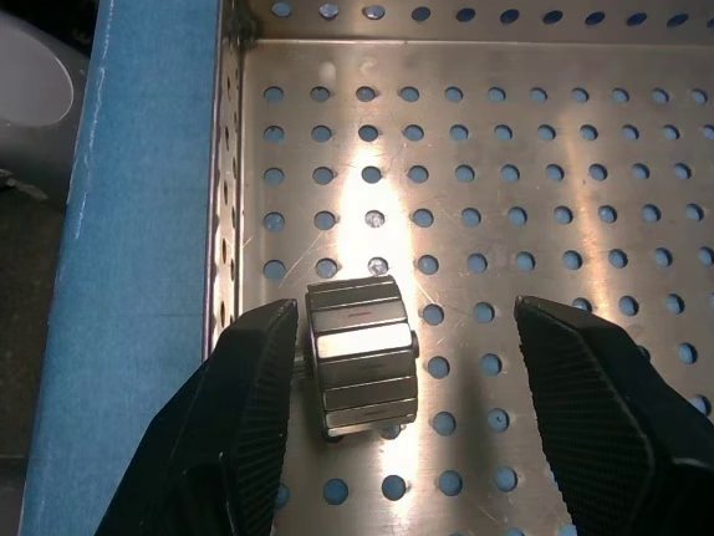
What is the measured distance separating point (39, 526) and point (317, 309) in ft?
0.276

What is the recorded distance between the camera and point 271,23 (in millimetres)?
159

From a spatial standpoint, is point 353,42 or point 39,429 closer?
point 39,429

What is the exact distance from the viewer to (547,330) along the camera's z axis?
0.090 metres

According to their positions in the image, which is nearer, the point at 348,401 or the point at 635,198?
the point at 348,401

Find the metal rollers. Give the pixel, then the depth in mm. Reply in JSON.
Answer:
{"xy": [358, 373], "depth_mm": 109}

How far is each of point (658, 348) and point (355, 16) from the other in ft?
0.462

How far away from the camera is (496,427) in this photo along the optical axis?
139 mm

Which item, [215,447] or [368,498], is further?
[368,498]

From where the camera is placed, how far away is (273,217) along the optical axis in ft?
0.490

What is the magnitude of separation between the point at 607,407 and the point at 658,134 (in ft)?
0.464

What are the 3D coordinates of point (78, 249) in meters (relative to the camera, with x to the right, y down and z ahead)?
(-0.077, -0.005, 0.135)

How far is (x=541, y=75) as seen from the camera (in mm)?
172

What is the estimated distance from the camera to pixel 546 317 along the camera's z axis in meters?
0.090

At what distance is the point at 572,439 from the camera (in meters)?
0.080

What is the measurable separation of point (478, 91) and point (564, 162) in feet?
0.123

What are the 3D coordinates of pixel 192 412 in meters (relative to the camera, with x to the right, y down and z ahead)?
(-0.023, 0.020, 0.068)

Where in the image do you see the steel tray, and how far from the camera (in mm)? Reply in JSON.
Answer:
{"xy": [557, 183], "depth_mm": 163}

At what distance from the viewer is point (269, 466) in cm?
7.7
